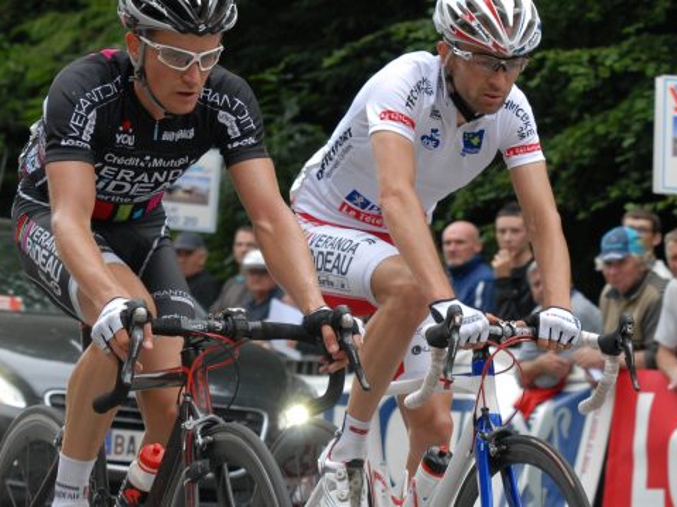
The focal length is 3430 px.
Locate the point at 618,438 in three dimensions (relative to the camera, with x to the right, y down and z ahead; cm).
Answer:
(148, 98, 1816)

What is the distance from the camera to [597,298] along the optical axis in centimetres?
2970

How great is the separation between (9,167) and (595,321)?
27152mm

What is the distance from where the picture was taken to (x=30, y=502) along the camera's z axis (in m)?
12.6

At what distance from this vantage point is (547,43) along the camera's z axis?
30.4 meters

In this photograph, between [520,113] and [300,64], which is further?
[300,64]

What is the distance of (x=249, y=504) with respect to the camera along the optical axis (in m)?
9.85

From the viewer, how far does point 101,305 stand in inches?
394

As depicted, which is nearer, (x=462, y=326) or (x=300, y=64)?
(x=462, y=326)

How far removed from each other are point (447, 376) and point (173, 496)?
97 cm

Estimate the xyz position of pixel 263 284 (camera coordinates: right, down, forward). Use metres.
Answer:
(-0.54, 0.22, 24.54)

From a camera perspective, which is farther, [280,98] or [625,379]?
[280,98]

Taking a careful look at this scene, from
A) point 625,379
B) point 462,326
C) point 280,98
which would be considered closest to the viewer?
point 462,326

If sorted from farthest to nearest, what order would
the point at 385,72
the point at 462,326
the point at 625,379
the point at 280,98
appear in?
1. the point at 280,98
2. the point at 625,379
3. the point at 385,72
4. the point at 462,326

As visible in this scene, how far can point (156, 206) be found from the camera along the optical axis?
1219cm

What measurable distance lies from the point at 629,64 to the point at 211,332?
18.5 m

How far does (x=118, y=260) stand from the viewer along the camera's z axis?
11459mm

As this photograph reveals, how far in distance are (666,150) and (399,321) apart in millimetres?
9062

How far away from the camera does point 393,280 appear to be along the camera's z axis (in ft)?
38.0

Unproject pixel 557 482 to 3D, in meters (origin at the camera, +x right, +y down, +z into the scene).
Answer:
(0.64, 0.67, 9.98)

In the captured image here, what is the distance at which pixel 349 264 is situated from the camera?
12.0 m

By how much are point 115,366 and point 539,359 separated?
7687 millimetres

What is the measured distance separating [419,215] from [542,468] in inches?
50.2
